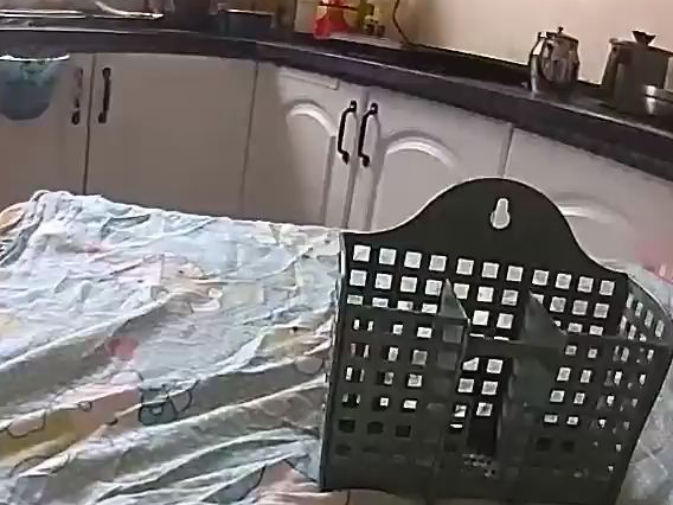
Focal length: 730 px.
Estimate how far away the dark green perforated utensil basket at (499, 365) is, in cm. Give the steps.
True size ≈ 17.3 cm
Opposite edges: (487, 497), (520, 184)
Apparent size = √((520 - 487)² + (497 - 184)²) = 315 px
Depth = focal length × true size / apparent size = 730 × 17.3 / 315 = 40.1 cm
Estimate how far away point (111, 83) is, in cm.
150.6
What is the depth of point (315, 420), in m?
0.442
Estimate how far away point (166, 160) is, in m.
1.660
